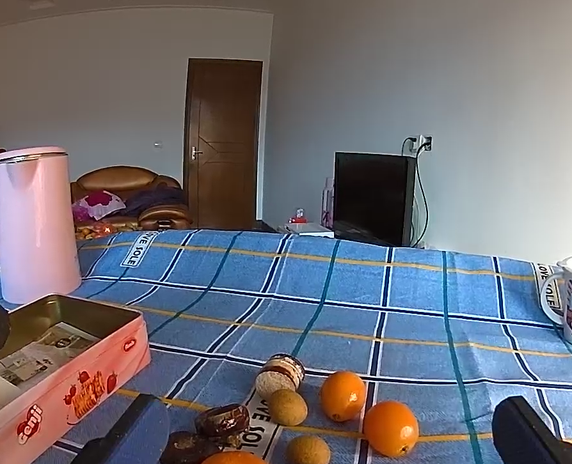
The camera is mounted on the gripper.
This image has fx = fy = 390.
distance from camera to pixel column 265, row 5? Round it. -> Roughly 402 cm.
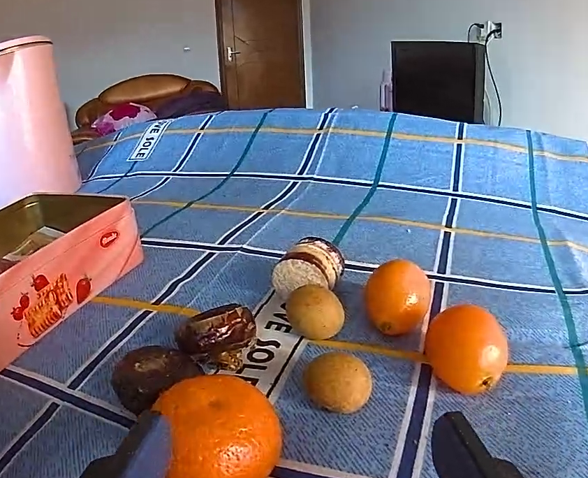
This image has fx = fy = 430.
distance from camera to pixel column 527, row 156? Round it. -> Roughly 39 cm.
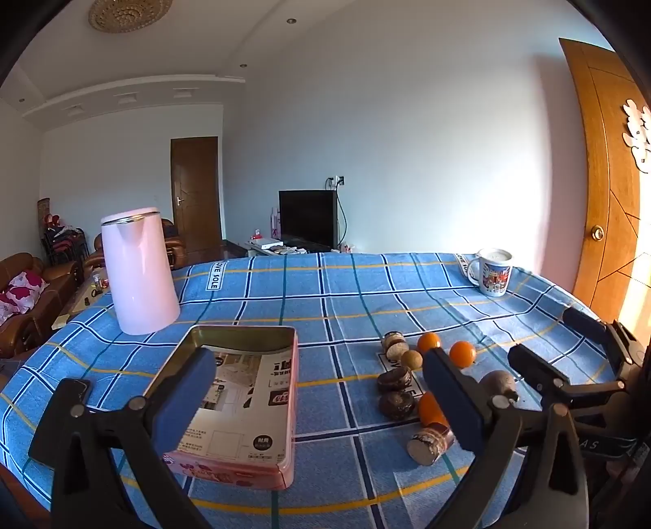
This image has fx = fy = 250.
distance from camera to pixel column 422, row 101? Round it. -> Roughly 110 cm.
